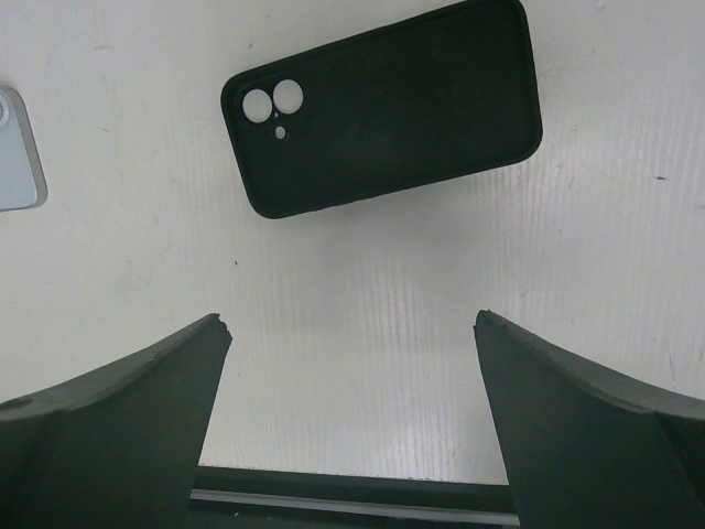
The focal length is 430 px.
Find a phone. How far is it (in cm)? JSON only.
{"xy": [23, 186], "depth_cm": 25.7}
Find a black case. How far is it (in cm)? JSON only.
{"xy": [422, 99], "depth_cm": 20.7}
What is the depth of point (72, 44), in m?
0.23
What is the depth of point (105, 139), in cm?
24.5
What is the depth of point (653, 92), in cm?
19.4
